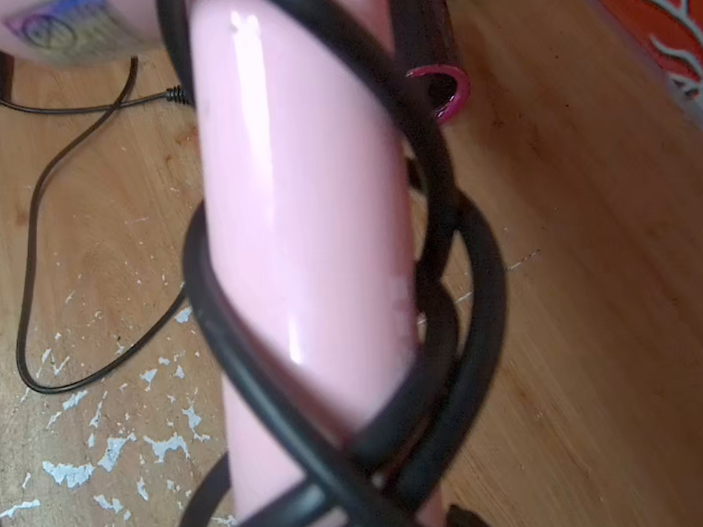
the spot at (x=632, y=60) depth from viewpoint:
55.5 centimeters
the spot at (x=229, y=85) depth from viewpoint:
7.0 centimeters
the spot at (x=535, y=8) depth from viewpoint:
56.7 centimeters
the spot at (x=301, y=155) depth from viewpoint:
6.9 centimeters
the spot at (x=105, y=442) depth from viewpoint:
33.8 centimeters
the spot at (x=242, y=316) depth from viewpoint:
6.9 centimeters
